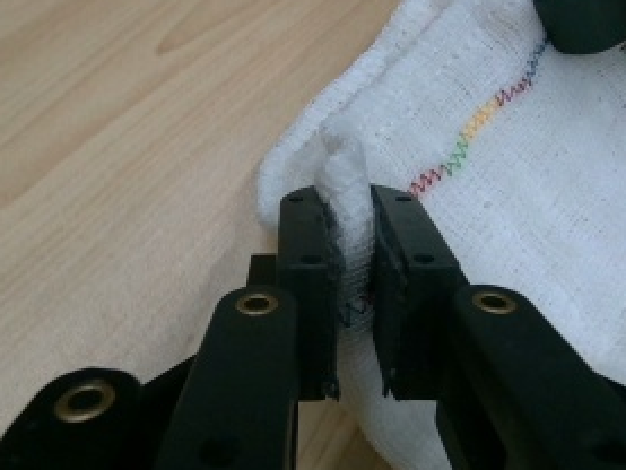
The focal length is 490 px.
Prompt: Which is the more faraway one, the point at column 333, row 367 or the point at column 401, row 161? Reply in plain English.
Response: The point at column 401, row 161, I'd say.

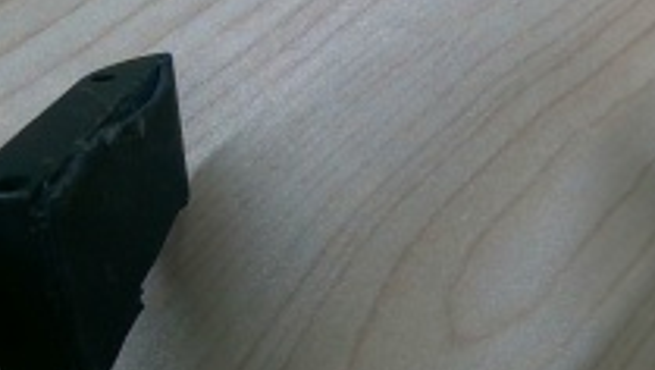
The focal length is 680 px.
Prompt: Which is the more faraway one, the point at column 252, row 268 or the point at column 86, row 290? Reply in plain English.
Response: The point at column 252, row 268, I'd say.

